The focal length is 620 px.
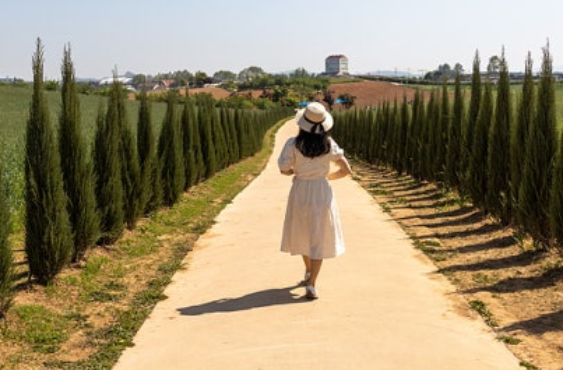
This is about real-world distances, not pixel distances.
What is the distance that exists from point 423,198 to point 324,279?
971cm

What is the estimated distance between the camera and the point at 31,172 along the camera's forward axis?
23.5ft

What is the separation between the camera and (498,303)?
21.9 ft

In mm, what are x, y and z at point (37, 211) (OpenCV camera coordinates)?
(-2795, 293, 7198)

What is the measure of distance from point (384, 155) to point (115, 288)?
76.2ft

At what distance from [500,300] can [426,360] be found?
232 cm

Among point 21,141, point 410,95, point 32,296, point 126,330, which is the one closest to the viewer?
point 126,330

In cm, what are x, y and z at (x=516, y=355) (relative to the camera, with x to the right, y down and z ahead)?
(186, 134, 507)

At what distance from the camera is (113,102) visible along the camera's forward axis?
10.6 m

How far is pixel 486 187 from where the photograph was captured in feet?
39.0

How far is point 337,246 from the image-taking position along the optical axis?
6.56 meters

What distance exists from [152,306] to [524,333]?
363cm

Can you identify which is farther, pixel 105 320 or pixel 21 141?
pixel 21 141

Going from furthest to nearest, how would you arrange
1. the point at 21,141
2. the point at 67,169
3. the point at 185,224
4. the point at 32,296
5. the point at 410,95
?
the point at 410,95
the point at 21,141
the point at 185,224
the point at 67,169
the point at 32,296

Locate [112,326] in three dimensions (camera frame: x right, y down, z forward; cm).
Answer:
(-162, 134, 613)

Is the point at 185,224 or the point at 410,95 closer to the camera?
the point at 185,224

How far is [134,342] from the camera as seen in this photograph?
17.9 feet

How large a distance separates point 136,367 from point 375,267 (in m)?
3.96

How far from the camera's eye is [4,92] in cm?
4394

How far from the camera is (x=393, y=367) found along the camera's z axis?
4672 millimetres

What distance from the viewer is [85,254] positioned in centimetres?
880

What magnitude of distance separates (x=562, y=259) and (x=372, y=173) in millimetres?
19181

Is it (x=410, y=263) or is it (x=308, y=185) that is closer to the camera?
(x=308, y=185)
